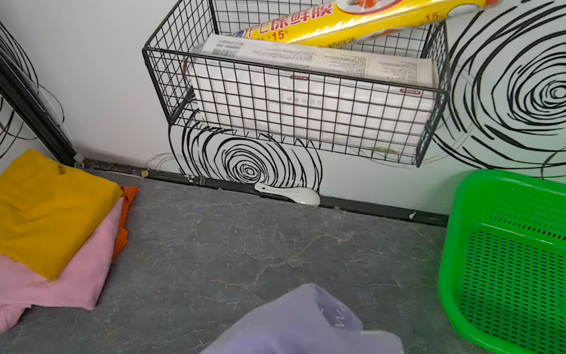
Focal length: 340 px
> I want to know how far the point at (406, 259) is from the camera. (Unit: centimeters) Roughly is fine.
About 56 cm
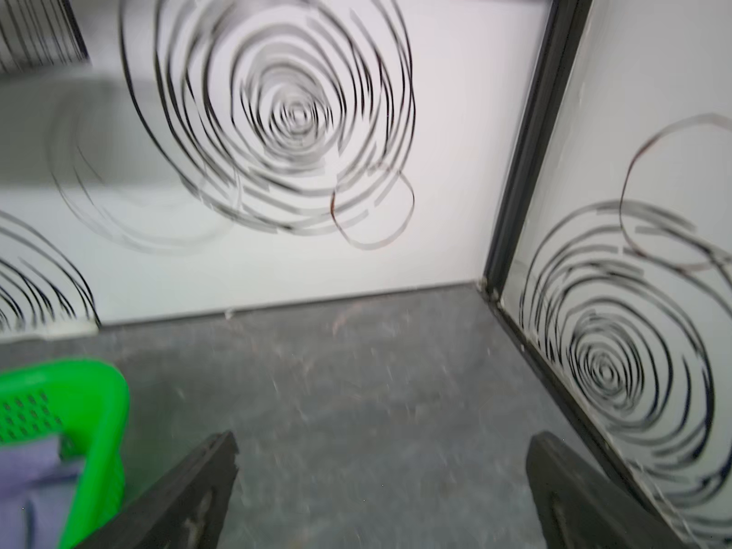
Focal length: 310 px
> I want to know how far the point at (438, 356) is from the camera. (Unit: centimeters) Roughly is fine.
About 38 cm
